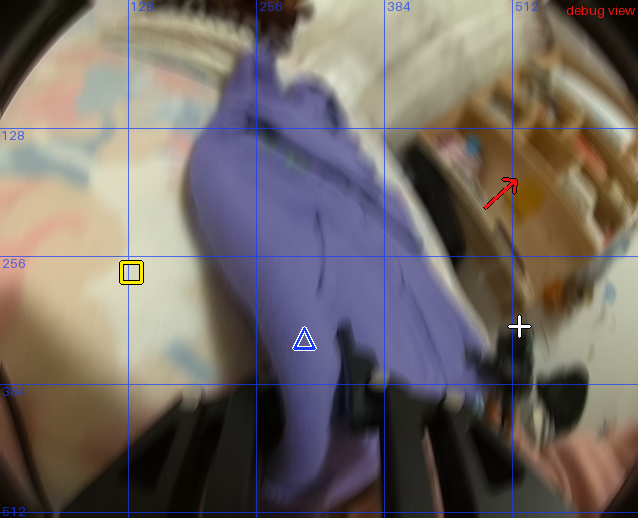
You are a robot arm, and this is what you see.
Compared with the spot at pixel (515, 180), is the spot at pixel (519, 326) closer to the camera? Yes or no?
Yes
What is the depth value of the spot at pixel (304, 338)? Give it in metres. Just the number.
0.089
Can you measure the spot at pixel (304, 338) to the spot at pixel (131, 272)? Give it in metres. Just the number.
0.084
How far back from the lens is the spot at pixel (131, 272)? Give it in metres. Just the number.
0.089
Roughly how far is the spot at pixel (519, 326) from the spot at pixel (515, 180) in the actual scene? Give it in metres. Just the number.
0.867
